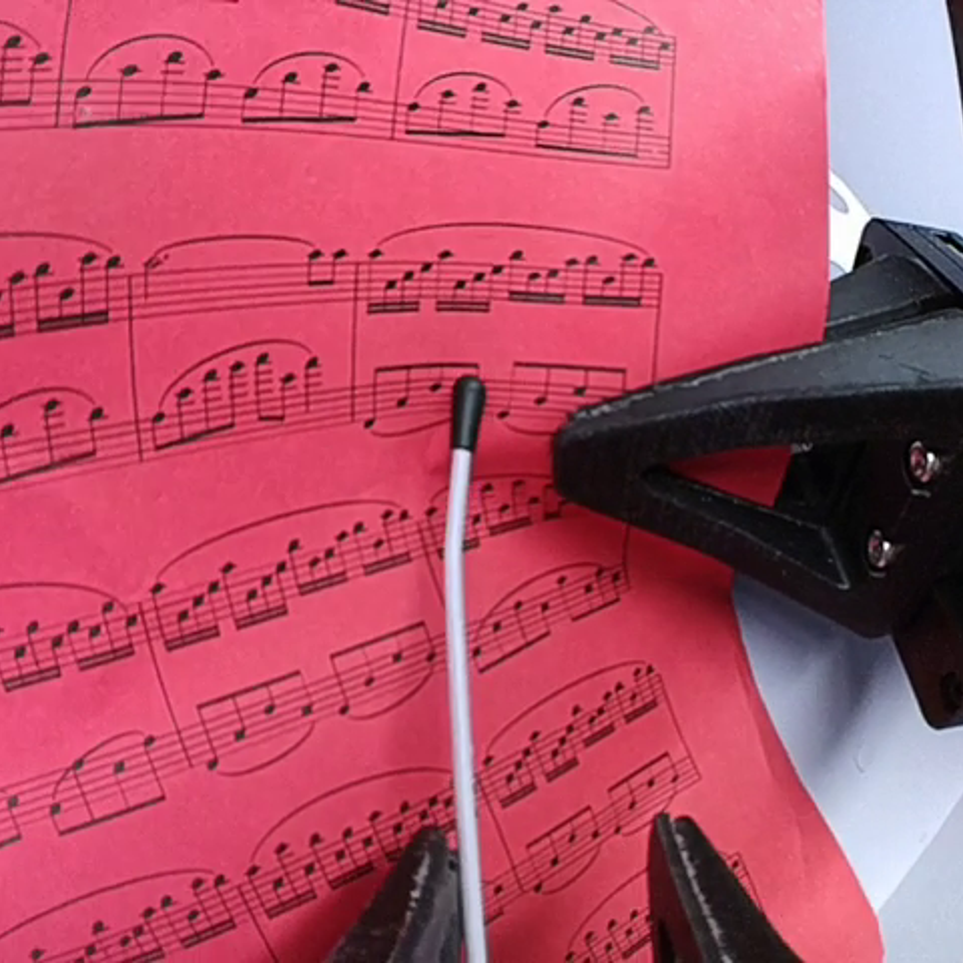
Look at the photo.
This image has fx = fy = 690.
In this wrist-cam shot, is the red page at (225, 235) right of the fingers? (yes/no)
No.
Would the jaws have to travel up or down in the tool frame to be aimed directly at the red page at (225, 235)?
Up.
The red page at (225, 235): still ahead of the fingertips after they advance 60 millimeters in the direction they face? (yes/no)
No.
